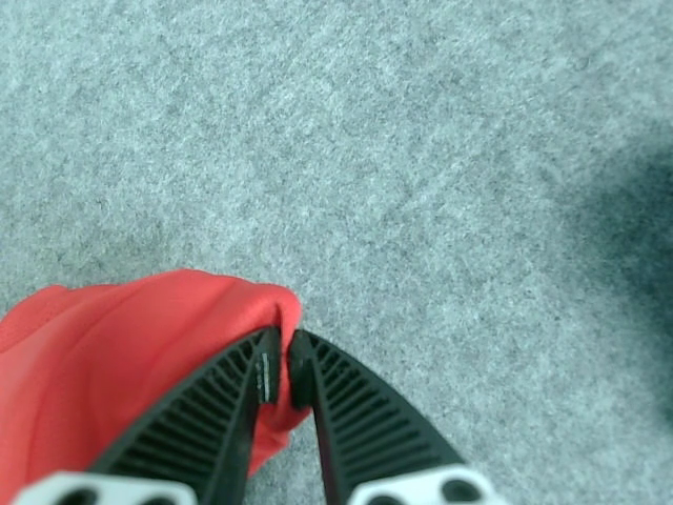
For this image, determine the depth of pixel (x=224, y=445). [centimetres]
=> 8.7
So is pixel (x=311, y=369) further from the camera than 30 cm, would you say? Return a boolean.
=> False
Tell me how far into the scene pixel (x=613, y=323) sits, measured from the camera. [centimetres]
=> 15.5
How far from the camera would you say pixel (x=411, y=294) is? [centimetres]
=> 16.9
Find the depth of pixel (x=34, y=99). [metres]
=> 0.224
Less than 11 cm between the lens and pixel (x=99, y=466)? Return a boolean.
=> True
